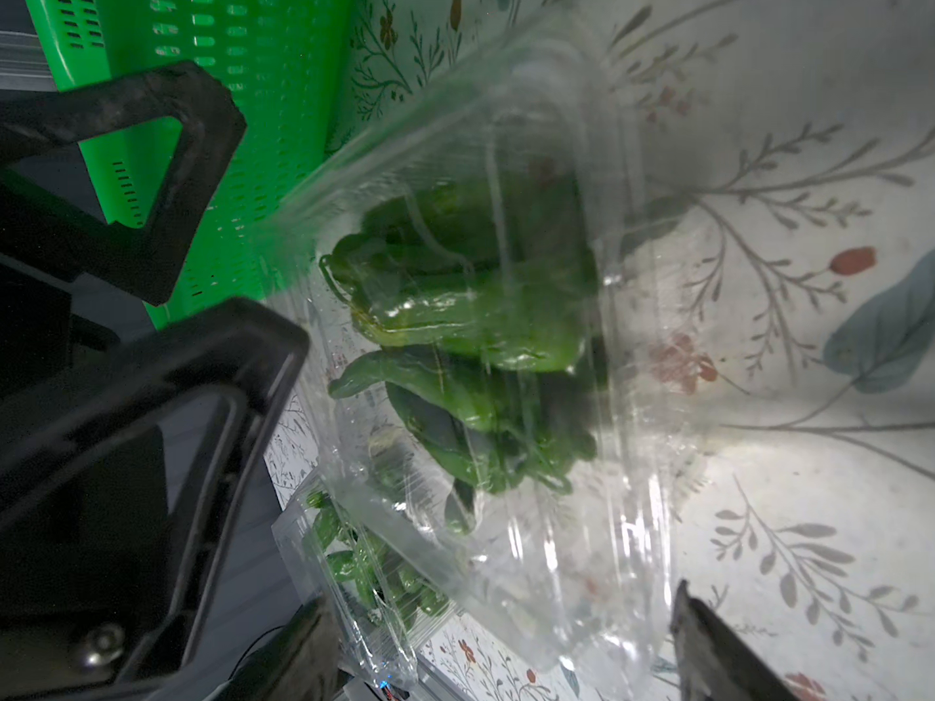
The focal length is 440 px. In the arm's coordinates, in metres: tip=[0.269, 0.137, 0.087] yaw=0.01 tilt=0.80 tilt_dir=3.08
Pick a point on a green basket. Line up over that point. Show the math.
Green basket: pixel (264, 36)
Going straight down, the gripper lands at: (689, 461)
Gap right in the image: about -0.189 m
Gap up in the image: about 0.131 m
Image right, in the arm's axes = (cos(yaw), sin(yaw)) = (cos(0.01), sin(0.01)) = (1.000, 0.010)
Image up, in the arm's axes = (-sin(yaw), cos(yaw)) = (-0.010, 1.000)
Move = gap right * image right + gap up * image up = -0.189 * (1.000, 0.010) + 0.131 * (-0.010, 1.000) = (-0.190, 0.129) m
Goal = tip + move = (0.269, 0.137) + (-0.190, 0.129) = (0.079, 0.266) m
Length of the move = sqrt((-0.190)^2 + 0.129^2) = 0.230 m
Lined up before moving (within 0.02 m)? 0.230 >= 0.02, so no
